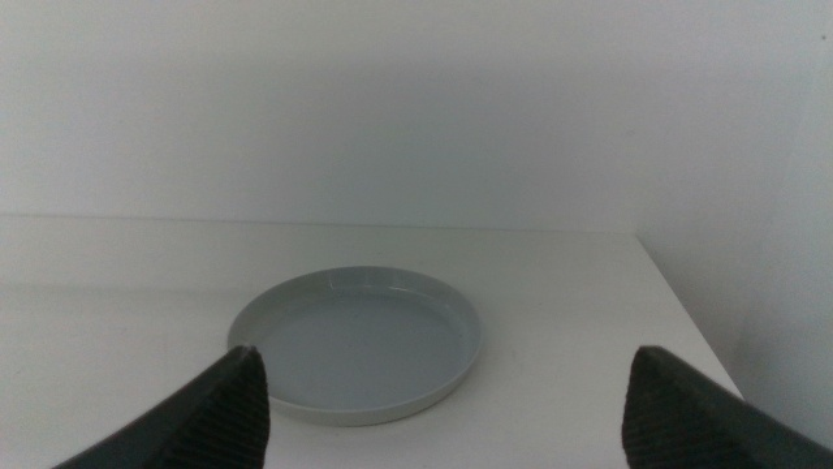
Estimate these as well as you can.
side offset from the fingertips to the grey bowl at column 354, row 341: left by 2 inches
